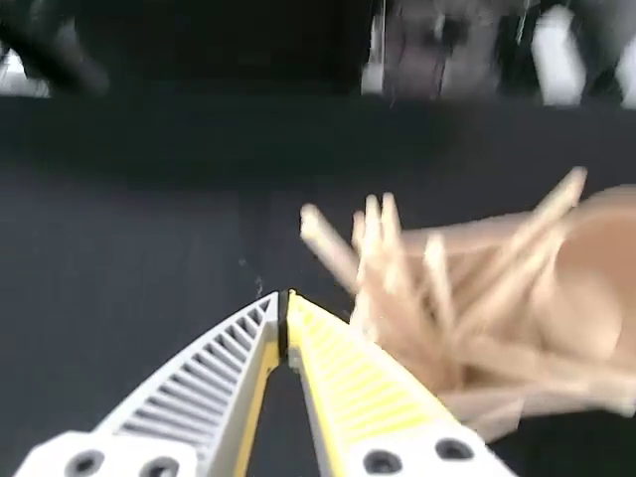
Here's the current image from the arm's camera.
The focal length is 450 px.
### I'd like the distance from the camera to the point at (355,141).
about 38.3 centimeters

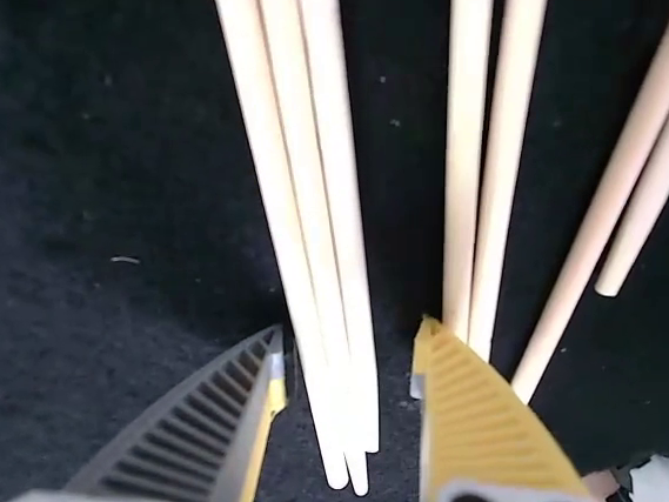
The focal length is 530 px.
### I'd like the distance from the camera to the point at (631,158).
about 10.3 centimeters

